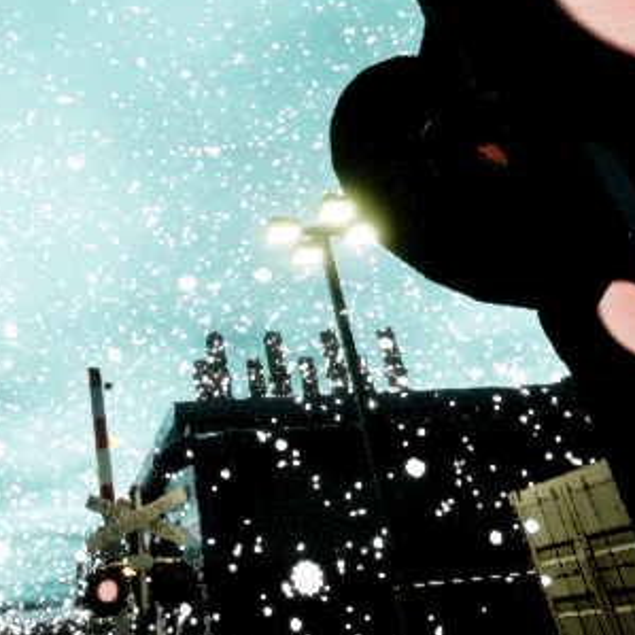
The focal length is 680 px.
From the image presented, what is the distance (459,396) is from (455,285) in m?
29.8

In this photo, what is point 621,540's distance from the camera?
10.7 metres

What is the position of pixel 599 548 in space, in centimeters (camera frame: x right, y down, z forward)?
(379, 316, 1103)

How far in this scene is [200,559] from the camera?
25.1 metres

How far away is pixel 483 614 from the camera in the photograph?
1084 inches

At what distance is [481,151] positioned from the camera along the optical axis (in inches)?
66.0

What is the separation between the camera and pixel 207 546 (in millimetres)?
24829

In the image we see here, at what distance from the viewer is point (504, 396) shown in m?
31.5

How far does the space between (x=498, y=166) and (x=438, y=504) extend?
28930 mm

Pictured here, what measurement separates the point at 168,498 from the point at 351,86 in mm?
12003

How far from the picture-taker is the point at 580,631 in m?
11.5

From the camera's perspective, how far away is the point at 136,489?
1263 cm

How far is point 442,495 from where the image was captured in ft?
95.8

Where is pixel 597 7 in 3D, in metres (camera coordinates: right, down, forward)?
(0.48, -0.56, 1.27)

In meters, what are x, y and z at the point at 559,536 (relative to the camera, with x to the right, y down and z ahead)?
(3.48, 3.22, 11.71)
